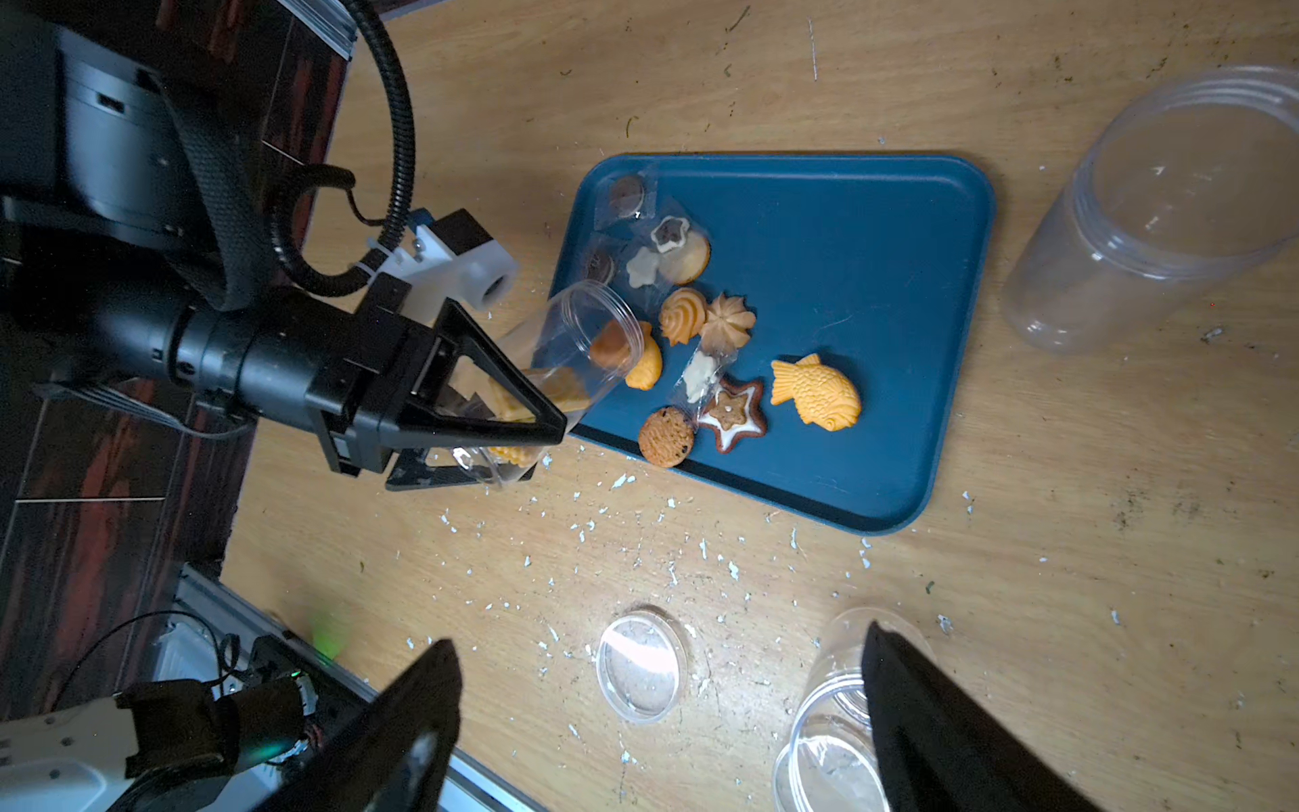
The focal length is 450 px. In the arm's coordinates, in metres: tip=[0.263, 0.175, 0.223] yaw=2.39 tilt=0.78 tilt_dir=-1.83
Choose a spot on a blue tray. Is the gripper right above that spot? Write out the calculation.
Blue tray: at (877, 282)
Where the gripper would land: (803, 557)
Error right in the image ≈ 0.055 m
Error up in the image ≈ 0.161 m
Image right, in the arm's axes = (cos(yaw), sin(yaw)) = (cos(2.39), sin(2.39)) = (-0.731, 0.683)
Image up, in the arm's axes = (-sin(yaw), cos(yaw)) = (-0.683, -0.731)
Move = error right × image right + error up × image up = 0.055 × (-0.731, 0.683) + 0.161 × (-0.683, -0.731) = (-0.150, -0.080) m
Goal = tip + move = (0.263, 0.175) + (-0.150, -0.080) = (0.113, 0.095) m
Distance to move = √((-0.150)² + (-0.080)²) = 0.170 m
Lined up (within 0.02 m)? 0.170 ≥ 0.02, so no
